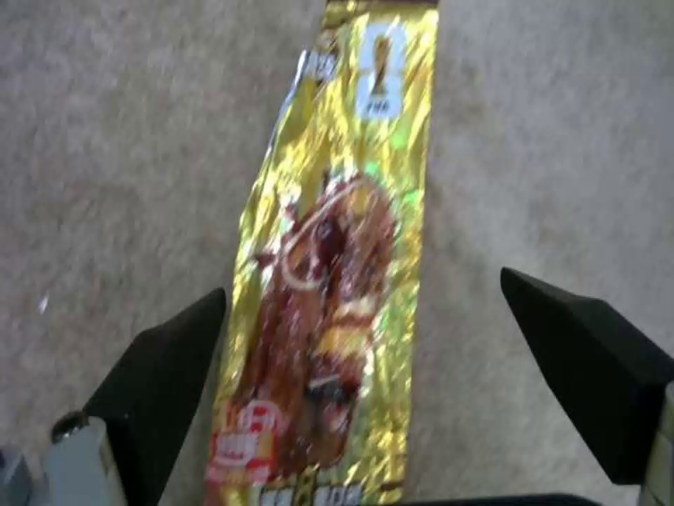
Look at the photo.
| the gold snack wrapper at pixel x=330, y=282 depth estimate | 5.3 in |
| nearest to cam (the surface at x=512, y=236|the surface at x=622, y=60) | the surface at x=512, y=236 |
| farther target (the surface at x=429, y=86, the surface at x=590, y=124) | the surface at x=590, y=124 |
